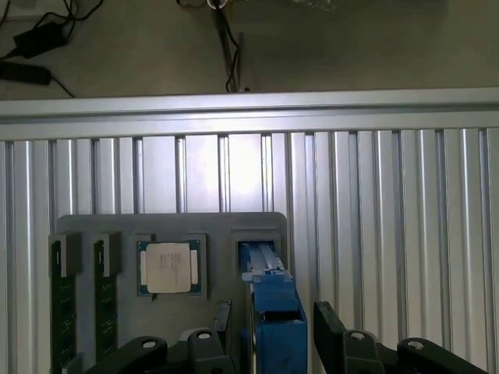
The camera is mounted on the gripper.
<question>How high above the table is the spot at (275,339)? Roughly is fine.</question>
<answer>16 cm</answer>
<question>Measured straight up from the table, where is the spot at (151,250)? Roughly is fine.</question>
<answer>2 cm</answer>
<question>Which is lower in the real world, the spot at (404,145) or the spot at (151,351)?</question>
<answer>the spot at (404,145)</answer>
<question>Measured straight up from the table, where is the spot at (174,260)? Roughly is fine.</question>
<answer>2 cm</answer>
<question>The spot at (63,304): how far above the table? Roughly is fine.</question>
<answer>2 cm</answer>
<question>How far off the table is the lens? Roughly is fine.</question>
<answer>28 cm</answer>
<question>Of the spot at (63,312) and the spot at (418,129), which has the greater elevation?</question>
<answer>the spot at (63,312)</answer>
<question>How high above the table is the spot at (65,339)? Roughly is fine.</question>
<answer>2 cm</answer>
